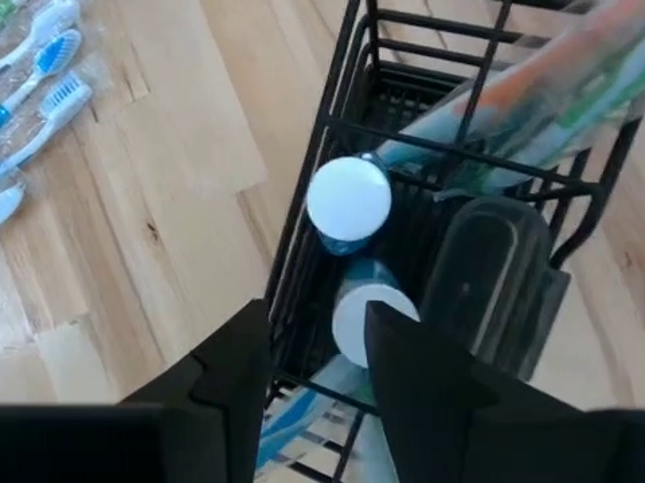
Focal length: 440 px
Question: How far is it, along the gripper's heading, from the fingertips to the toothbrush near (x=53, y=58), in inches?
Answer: about 6.5 inches

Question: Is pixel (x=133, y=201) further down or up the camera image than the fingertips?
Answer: up

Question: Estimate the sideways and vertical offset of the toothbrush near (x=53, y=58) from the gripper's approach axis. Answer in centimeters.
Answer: left 13.4 centimeters / up 6.7 centimeters

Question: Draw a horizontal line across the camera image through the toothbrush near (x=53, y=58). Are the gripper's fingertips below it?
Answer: yes

